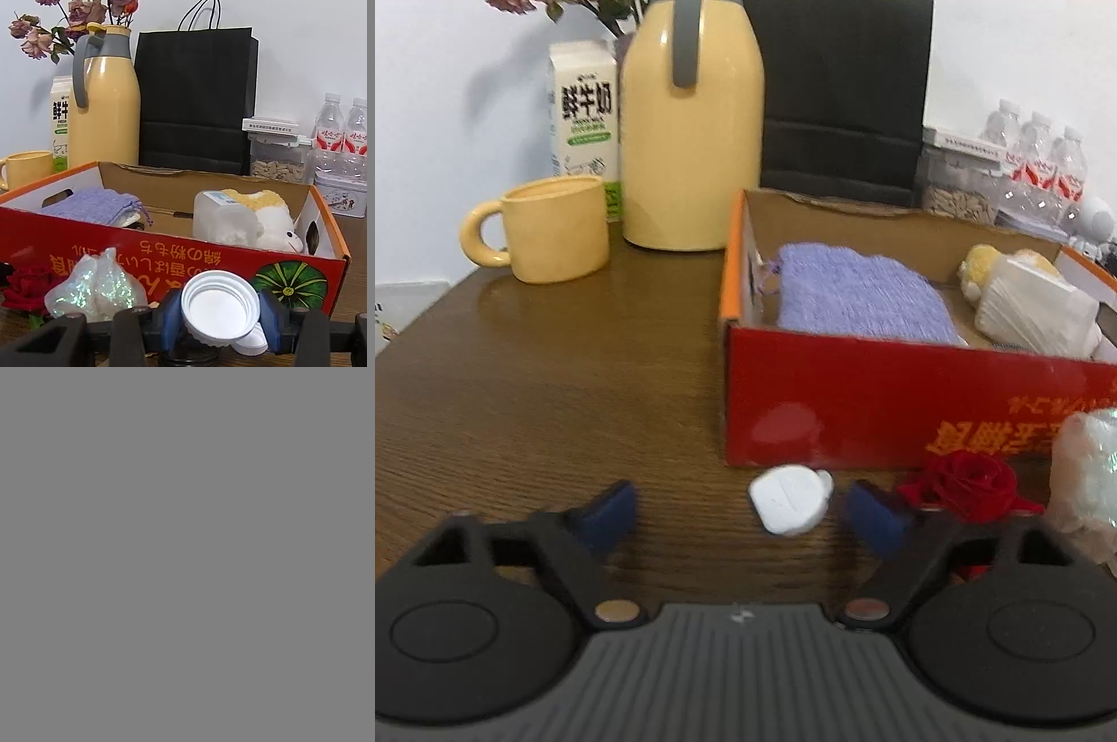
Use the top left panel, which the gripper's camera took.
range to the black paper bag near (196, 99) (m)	0.583
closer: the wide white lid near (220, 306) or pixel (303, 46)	wide white lid near (220, 306)
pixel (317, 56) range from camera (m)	0.577
